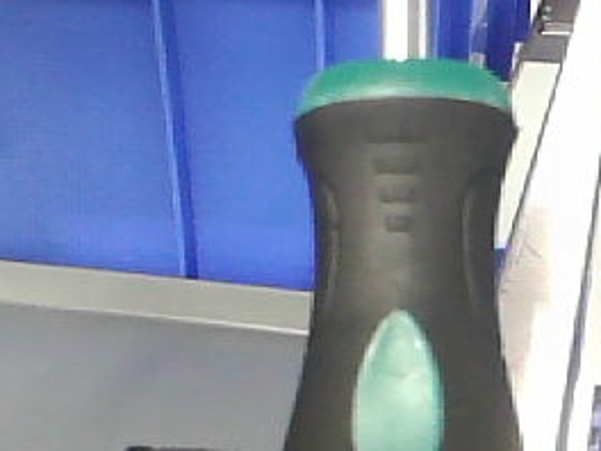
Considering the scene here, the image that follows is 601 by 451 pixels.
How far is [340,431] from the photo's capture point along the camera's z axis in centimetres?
10.7

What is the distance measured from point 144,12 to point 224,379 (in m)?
0.148

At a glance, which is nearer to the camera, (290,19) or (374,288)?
(374,288)

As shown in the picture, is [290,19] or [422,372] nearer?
[422,372]

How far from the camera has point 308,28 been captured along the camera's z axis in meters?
0.436

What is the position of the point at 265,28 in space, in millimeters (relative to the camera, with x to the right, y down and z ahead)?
(-13, -77, 442)

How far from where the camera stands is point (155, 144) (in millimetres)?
482

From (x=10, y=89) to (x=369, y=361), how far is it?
0.409 meters

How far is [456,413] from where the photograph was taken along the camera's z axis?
10.6 centimetres

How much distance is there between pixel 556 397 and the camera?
1.324ft

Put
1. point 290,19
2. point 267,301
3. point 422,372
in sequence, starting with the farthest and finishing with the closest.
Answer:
point 267,301, point 290,19, point 422,372

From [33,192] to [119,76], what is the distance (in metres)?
0.075

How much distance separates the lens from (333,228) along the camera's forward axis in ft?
0.390

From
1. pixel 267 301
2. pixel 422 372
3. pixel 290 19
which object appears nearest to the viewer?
pixel 422 372

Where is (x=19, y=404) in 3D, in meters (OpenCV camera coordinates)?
(-0.107, 0.069, 0.444)

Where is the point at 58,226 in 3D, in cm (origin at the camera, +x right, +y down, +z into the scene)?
(-10.7, 0.1, 51.7)

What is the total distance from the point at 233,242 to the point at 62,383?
9.2 cm

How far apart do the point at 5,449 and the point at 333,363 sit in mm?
332

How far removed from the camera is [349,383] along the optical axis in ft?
0.356

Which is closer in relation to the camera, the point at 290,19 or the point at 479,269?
the point at 479,269

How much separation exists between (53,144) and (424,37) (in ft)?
1.211

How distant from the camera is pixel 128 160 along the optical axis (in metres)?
0.490

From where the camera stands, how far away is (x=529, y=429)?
1.270 feet
